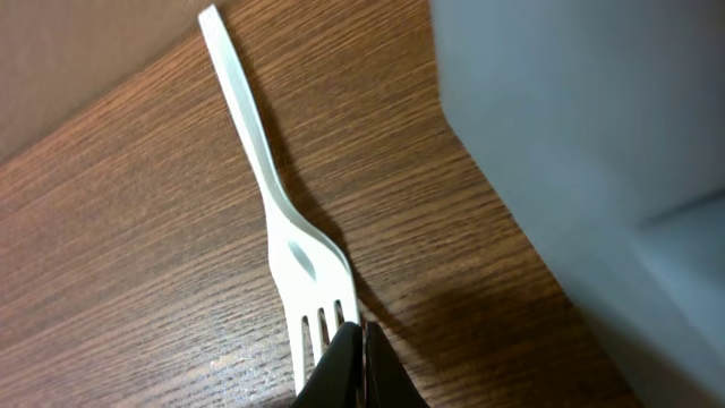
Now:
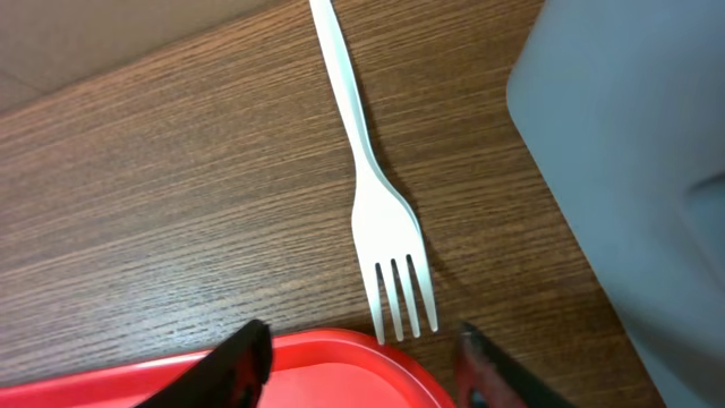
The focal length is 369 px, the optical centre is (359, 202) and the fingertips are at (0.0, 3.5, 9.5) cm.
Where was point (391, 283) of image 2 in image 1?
[317, 337]
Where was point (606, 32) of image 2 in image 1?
out of view
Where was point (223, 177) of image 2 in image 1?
[146, 243]
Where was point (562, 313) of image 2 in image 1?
[543, 371]
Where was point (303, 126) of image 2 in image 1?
[220, 172]
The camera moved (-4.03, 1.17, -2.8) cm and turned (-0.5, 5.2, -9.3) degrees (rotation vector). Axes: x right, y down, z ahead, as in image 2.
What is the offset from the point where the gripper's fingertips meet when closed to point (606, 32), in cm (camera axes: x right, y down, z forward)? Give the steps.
Match in image 1: out of view, so can't triangulate
Depth ~ 8.3 cm
Right of the camera = (x - centre x) * depth / focal length = (606 - 359) * 8.3 / 369 = 5.6 cm
Down from the camera = (y - centre y) * depth / focal length = (32 - 202) * 8.3 / 369 = -3.8 cm
Offset = (right, down, depth) - fingertips = (5.6, -3.8, 8.3) - (0.0, 3.5, 9.5) = (5.6, -7.3, -1.2) cm
Between the fingers? no
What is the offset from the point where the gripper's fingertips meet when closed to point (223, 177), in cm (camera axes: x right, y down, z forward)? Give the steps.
Match in image 1: (146, 243)
Lens distortion: small
Without the rotation = (146, 243) rotated by (0.5, -5.2, 9.3) degrees = (95, 202)
Parallax in x = 95 - 223 = -128 px
Pixels from centre = 95 - 359 = -264 px
Depth = (focal length * move right - pixels from centre * move ahead) / parallax = (369 * (-4.03) - (-264) * (-2.8)) / (-128) = (-1487.07 - 739.2) / (-128) = -2226.27 / (-128) = 17.4 cm
Right of the camera = (x - centre x) * depth / focal length = (223 - 359) * 17.4 / 369 = -6.4 cm
Down from the camera = (y - centre y) * depth / focal length = (177 - 202) * 17.4 / 369 = -1.2 cm
Offset = (right, down, depth) - fingertips = (-6.4, -1.2, 17.4) - (0.0, 3.5, 9.5) = (-6.4, -4.7, 7.9) cm
Between the fingers? no
